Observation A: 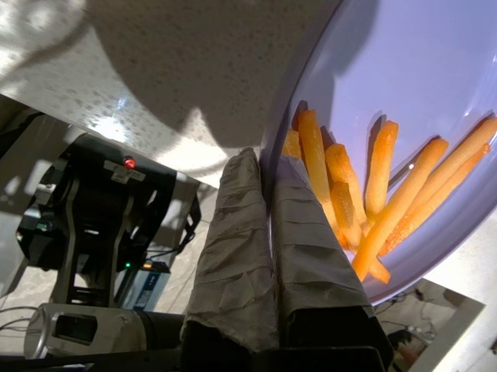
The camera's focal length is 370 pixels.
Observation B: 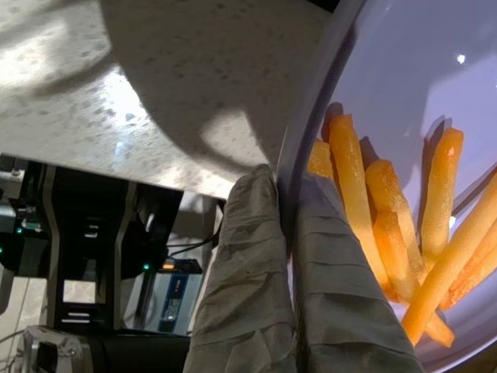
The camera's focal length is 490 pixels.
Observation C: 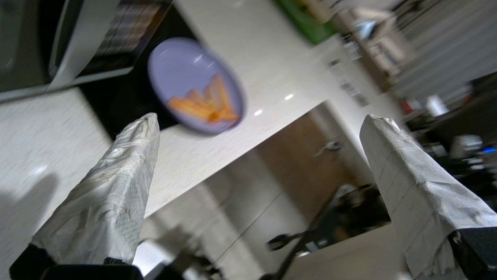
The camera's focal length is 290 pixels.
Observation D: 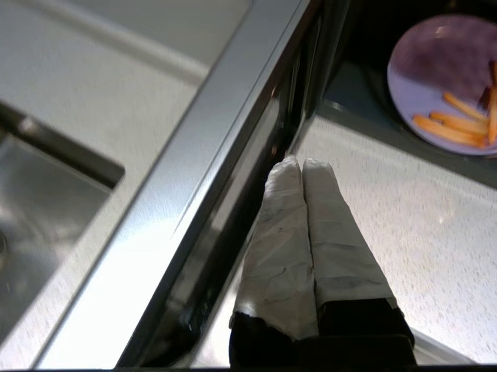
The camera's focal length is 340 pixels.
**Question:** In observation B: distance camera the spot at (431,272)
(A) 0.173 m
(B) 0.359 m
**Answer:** A

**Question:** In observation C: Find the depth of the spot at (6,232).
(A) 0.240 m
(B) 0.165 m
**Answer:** A

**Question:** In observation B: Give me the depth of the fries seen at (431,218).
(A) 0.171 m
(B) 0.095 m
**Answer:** A

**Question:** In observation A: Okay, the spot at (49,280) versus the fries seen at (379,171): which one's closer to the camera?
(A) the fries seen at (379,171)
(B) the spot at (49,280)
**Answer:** A

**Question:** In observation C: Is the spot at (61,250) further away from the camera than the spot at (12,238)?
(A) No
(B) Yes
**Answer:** A

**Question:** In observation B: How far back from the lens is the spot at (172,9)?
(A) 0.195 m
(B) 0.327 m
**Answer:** A

